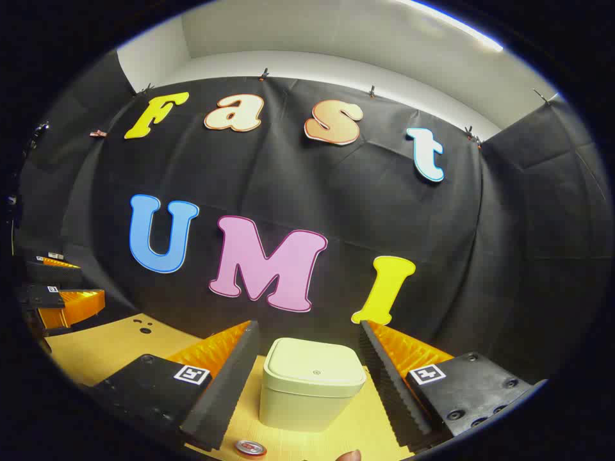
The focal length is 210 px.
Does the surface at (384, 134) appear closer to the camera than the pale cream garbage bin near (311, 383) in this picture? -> No.
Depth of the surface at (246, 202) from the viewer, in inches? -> 25.2
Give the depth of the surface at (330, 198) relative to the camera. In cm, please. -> 64.9
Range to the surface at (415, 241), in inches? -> 25.4
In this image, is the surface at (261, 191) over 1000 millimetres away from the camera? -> No.
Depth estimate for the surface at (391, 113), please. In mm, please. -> 718
